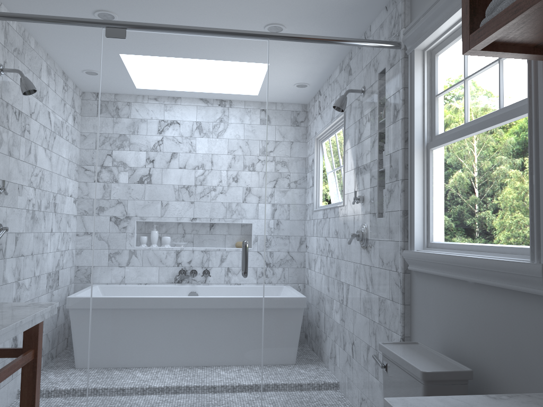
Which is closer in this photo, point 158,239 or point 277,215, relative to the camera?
point 158,239

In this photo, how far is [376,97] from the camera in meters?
6.32

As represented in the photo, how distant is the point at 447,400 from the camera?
1272 mm

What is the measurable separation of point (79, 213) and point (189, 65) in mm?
2849

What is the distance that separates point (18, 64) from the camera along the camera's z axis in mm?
6031

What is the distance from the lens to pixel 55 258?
568 centimetres

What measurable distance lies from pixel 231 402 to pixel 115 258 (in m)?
2.62

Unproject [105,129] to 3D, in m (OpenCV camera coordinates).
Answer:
(-2.46, -1.11, 6.98)

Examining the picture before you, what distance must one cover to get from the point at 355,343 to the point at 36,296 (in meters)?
3.54

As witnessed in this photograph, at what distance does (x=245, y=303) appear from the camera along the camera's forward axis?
542 centimetres

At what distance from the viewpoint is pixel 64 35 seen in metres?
6.38

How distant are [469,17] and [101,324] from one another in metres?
4.94

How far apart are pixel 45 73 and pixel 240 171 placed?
2.98m

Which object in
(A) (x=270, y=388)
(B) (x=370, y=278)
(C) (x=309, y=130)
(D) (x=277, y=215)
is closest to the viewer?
(A) (x=270, y=388)

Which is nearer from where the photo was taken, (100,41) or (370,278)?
(370,278)

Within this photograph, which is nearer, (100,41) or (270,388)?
(270,388)

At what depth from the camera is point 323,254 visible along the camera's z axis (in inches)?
241

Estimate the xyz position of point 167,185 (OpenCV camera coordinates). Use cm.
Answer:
(-147, -26, 667)

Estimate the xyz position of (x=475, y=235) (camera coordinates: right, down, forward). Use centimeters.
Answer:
(541, 84, 1245)

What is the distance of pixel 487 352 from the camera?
1746 millimetres

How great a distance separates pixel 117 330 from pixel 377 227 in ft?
10.2

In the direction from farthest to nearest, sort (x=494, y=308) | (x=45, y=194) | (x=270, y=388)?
(x=45, y=194), (x=270, y=388), (x=494, y=308)

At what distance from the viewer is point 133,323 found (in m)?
5.17
